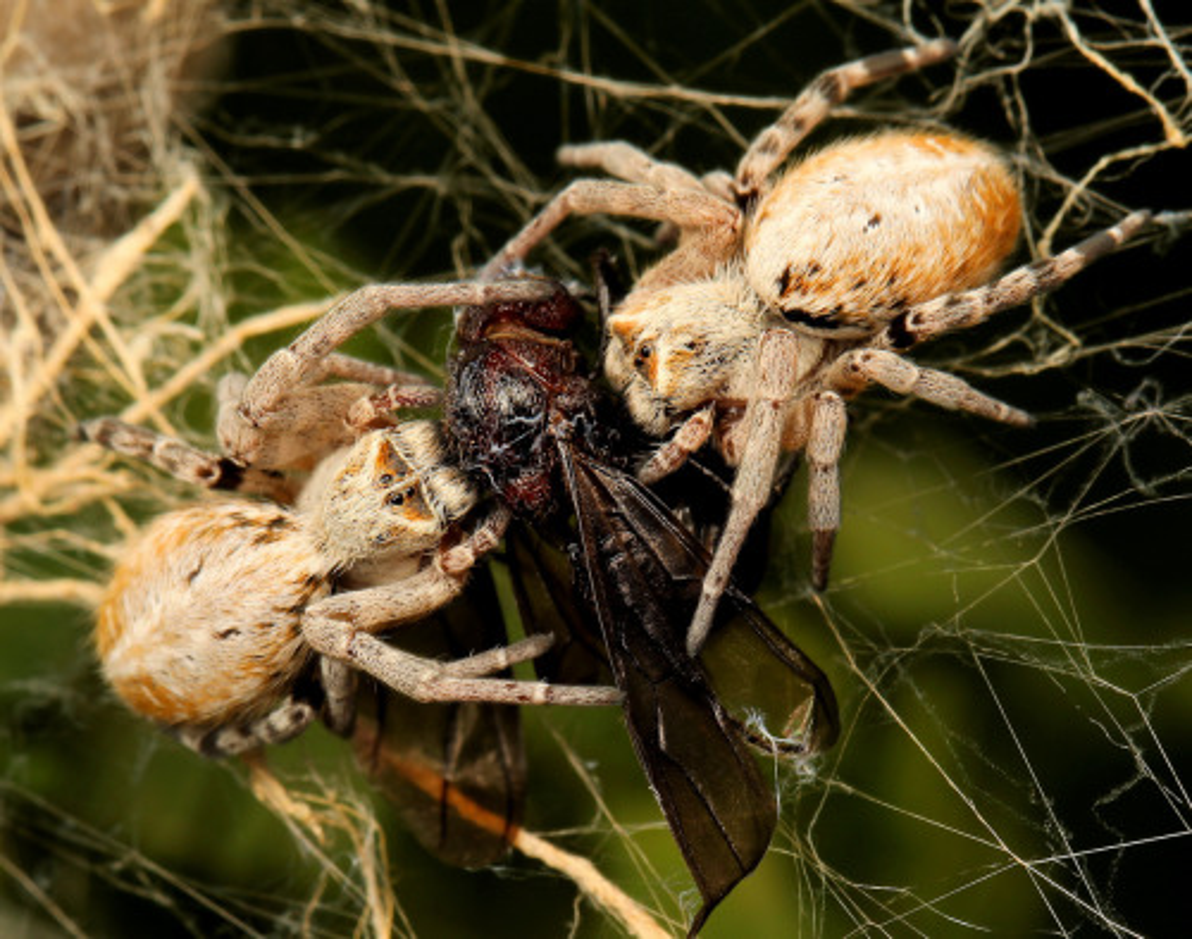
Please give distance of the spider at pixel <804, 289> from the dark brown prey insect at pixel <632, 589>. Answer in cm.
about 0.8 centimeters
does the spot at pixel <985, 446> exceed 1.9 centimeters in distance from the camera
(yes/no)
yes
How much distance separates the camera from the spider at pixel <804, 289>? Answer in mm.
about 39 millimeters
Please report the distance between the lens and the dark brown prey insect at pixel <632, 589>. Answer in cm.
about 3.8 centimeters
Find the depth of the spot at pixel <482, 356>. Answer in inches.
about 1.6 inches
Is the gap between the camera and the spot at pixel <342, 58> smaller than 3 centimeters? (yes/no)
no
